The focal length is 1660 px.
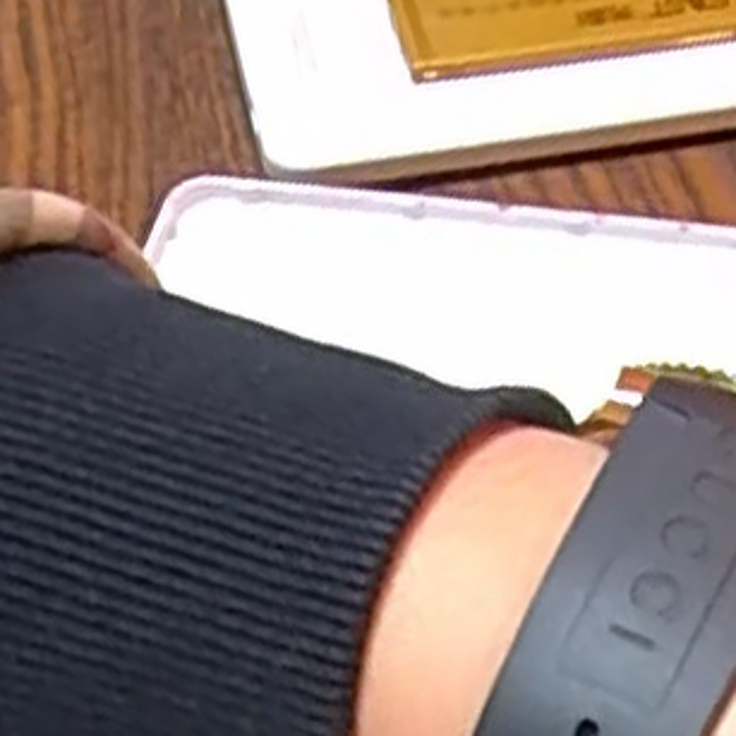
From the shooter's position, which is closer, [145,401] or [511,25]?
[145,401]

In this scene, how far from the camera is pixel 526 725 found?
149mm

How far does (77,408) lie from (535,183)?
0.470ft

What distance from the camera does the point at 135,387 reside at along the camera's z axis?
0.648 ft

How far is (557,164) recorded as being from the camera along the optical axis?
1.047 feet

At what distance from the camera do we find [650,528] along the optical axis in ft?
0.515

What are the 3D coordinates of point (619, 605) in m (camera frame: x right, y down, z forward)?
(0.023, 0.022, 0.152)

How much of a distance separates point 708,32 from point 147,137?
0.361 feet

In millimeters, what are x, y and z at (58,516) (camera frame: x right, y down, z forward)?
(-35, 17, 189)

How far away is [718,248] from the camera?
297mm

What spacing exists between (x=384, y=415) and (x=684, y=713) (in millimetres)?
61

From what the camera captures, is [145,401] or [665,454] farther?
[145,401]

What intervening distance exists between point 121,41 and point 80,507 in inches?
7.11

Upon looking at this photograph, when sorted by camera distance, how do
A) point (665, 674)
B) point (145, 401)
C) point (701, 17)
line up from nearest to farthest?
point (665, 674), point (145, 401), point (701, 17)

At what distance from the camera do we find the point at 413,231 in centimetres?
30.4

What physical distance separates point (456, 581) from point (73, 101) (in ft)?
0.670

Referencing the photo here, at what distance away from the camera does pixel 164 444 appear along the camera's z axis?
196 millimetres

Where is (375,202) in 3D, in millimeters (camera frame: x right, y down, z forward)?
(2, -30, 306)

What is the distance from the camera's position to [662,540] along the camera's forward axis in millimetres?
156

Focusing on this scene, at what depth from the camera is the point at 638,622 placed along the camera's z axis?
15.1 cm

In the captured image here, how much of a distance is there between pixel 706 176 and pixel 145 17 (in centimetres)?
12.0

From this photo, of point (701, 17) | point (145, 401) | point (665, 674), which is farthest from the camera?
point (701, 17)

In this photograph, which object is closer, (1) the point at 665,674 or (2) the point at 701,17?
(1) the point at 665,674
